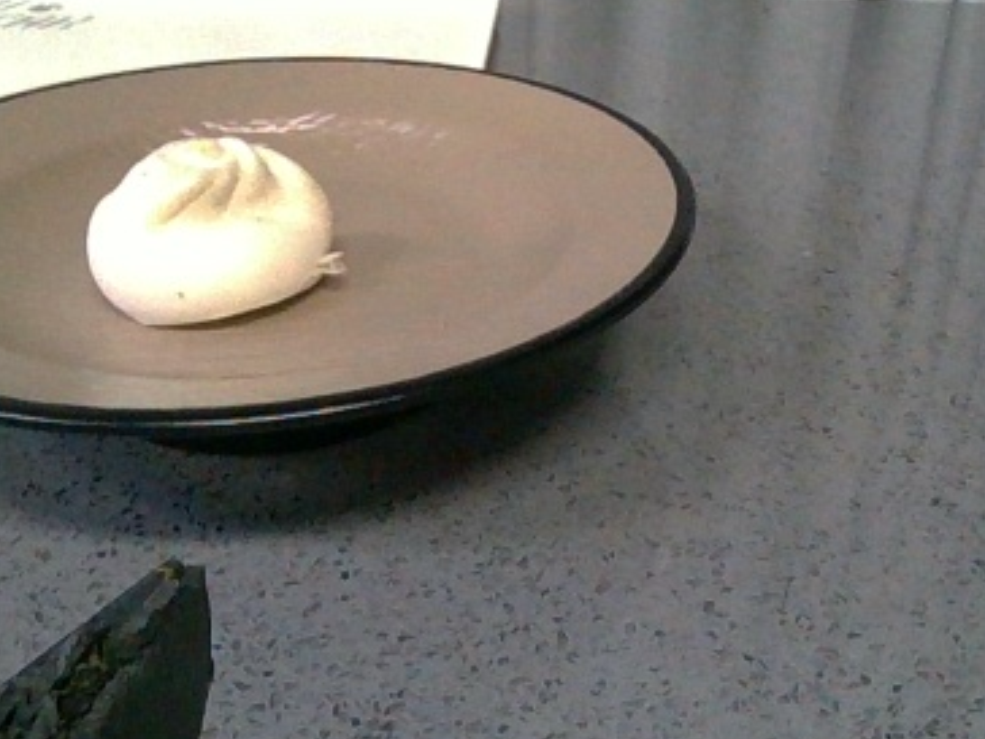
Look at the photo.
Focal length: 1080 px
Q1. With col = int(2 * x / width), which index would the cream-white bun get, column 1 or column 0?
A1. column 0

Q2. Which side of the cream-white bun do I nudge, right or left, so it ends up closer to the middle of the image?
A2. left

